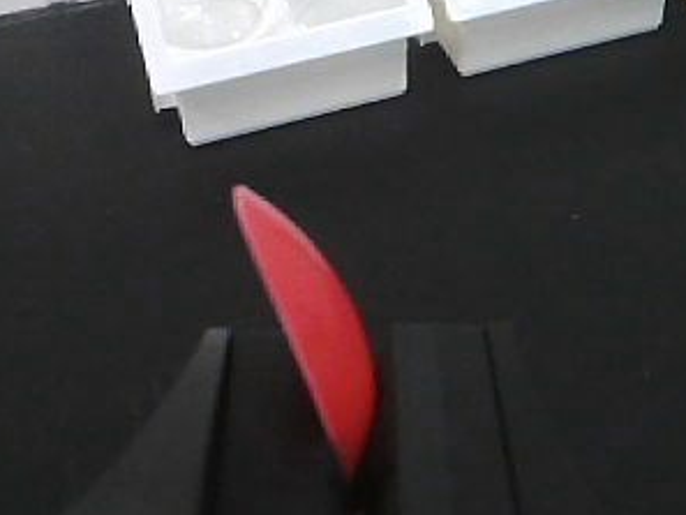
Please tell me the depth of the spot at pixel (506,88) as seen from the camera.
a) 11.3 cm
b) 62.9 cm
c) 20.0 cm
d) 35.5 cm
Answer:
b) 62.9 cm
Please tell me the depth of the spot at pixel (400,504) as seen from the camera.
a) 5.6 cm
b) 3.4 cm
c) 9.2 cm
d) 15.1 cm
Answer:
c) 9.2 cm
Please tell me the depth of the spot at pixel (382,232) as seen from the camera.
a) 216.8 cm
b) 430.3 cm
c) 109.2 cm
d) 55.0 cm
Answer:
d) 55.0 cm
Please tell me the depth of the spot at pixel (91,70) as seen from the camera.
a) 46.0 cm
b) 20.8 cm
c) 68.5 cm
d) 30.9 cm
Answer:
c) 68.5 cm
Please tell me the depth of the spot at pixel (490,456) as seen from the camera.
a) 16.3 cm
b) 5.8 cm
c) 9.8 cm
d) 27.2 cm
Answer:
c) 9.8 cm
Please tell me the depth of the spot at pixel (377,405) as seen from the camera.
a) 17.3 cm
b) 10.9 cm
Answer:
b) 10.9 cm
